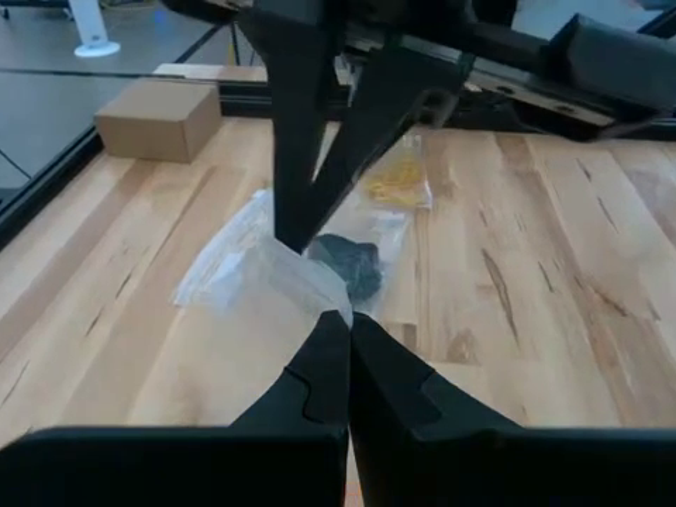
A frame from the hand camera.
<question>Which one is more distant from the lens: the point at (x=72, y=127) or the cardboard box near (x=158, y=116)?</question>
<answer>The point at (x=72, y=127) is deeper.</answer>
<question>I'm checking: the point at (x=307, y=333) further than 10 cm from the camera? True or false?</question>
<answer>true</answer>
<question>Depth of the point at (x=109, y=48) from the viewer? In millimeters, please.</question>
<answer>3122 mm, roughly.</answer>
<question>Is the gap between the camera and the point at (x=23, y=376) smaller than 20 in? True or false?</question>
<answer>true</answer>
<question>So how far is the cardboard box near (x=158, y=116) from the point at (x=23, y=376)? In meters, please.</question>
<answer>Close to 0.296 m.</answer>
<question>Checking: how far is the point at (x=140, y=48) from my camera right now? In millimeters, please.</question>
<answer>3132 mm or so.</answer>
